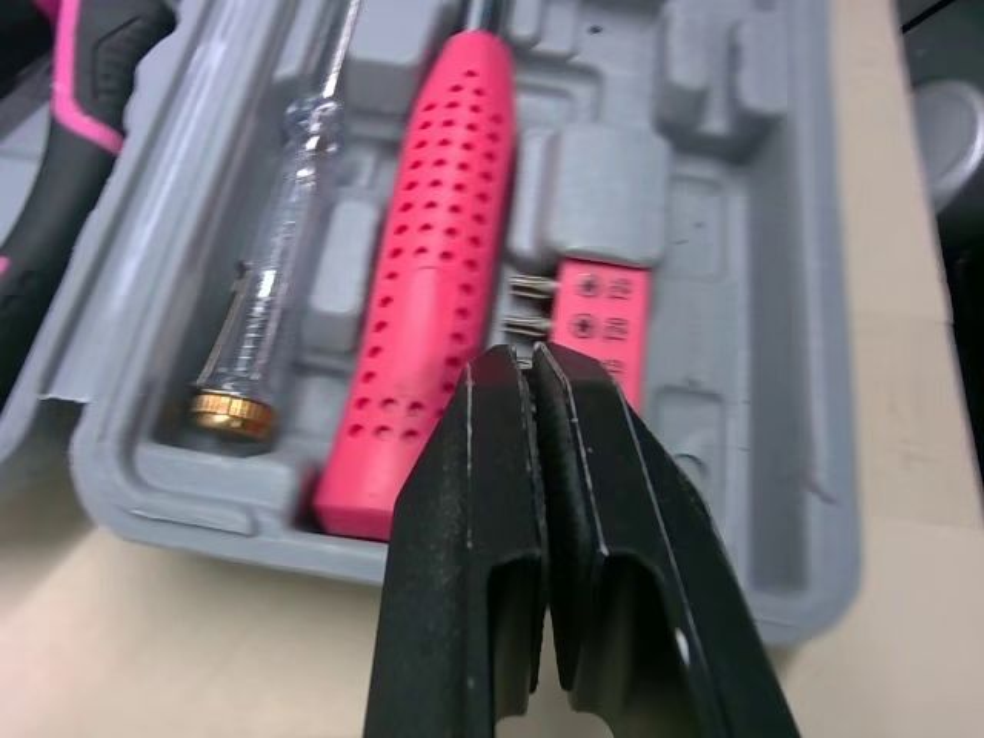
**i wonder if the hammer handle is wider than 5.4 centimetres
True or false?**
False

**What depth would a depth sensor at the camera report for the hammer handle?**
10.8 centimetres

**Can you tell how far the pink bit strip is from the camera?**
10.9 centimetres

